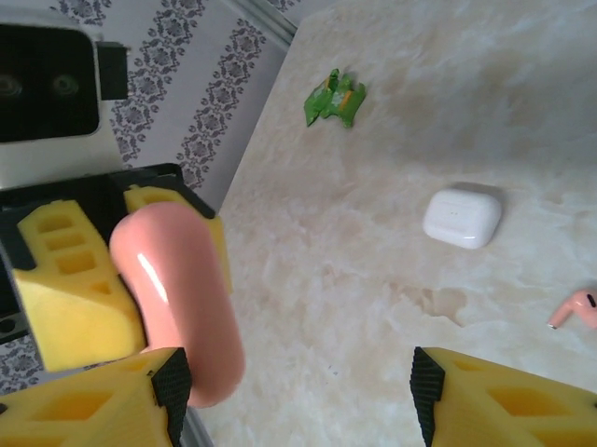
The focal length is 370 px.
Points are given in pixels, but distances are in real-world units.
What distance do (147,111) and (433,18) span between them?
1.656 ft

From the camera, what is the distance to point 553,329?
0.752 ft

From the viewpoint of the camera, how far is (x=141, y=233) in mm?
95

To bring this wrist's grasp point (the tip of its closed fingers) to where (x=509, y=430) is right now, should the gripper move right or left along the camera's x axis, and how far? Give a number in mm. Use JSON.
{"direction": "right", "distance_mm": 32}

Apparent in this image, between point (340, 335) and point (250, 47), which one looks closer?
point (340, 335)

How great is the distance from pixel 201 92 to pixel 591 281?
69.1 cm

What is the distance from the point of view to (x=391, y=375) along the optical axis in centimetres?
30.5

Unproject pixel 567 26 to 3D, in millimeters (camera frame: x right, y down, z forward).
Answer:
(217, -163, 294)

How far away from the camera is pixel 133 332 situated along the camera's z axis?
0.330 ft

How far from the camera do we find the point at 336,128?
50.4cm

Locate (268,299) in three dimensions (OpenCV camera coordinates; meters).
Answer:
(-0.040, 0.095, 0.484)

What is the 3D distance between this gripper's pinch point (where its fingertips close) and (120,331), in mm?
51

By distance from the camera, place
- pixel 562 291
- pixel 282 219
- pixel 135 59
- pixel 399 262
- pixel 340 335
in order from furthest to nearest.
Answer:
pixel 135 59, pixel 282 219, pixel 340 335, pixel 399 262, pixel 562 291

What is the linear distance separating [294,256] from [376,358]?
0.186 metres

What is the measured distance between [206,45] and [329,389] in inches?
25.98

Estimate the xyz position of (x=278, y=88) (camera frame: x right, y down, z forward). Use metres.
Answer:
(-0.039, -0.270, 0.708)

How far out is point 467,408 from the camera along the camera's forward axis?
65 mm

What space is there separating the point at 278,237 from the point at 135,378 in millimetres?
445

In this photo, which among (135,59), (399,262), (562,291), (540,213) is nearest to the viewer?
(562,291)

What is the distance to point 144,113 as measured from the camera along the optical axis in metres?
0.673

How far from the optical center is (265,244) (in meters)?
0.539

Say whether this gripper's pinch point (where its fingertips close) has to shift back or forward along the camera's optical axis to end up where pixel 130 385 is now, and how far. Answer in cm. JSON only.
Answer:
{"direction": "back", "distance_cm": 2.3}

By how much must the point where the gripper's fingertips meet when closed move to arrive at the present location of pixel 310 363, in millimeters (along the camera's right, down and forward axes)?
(11, 107, 290)

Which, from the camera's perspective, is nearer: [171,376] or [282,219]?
[171,376]

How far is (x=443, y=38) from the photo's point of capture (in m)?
0.401

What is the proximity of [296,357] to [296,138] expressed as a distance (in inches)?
13.23

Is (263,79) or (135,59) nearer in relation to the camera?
(135,59)
